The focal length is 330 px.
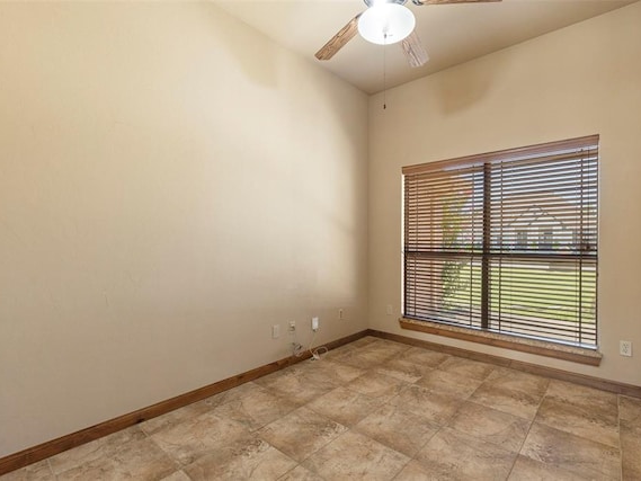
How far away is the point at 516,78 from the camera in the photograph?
117 inches

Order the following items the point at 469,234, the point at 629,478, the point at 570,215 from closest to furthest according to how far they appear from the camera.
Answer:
the point at 629,478, the point at 570,215, the point at 469,234

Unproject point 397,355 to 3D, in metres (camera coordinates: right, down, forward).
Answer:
(0.80, 1.19, 3.36)

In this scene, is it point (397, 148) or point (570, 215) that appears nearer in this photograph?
point (570, 215)

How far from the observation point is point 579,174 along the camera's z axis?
2.66 meters

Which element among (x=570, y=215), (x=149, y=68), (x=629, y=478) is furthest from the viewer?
(x=570, y=215)

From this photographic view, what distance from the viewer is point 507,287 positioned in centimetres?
307

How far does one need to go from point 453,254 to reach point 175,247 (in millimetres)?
2657

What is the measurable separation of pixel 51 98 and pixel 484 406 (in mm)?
3342

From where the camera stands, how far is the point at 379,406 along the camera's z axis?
7.70 feet

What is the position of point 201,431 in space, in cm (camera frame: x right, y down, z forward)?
(-74, 119, 206)

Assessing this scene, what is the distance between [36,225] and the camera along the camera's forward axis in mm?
1816

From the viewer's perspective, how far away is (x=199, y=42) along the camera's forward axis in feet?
8.16

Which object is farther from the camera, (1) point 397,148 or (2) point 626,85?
(1) point 397,148

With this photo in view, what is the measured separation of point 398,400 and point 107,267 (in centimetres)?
218

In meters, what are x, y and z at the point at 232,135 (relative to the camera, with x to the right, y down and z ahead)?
(-0.71, -0.86, 2.70)

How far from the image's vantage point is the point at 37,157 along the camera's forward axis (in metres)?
1.81

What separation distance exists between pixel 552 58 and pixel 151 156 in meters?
3.36

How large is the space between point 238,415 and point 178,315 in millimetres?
804

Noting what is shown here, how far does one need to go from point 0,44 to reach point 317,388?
9.42 ft

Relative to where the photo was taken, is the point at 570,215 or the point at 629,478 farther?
the point at 570,215

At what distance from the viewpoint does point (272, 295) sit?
299 centimetres

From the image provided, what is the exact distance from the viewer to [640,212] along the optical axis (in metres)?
2.37
